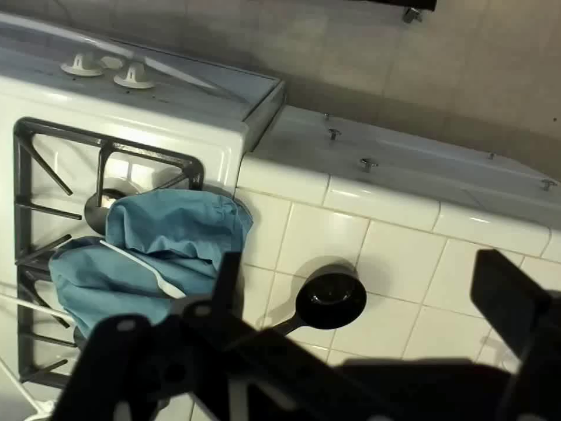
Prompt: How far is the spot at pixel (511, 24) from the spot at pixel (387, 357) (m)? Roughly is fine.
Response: approx. 0.94 meters

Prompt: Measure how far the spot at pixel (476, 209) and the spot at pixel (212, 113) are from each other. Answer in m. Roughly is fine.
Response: approx. 0.38 meters

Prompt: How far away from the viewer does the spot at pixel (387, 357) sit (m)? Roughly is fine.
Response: approx. 0.67 meters

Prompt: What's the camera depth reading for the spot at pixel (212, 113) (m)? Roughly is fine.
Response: approx. 0.58 meters

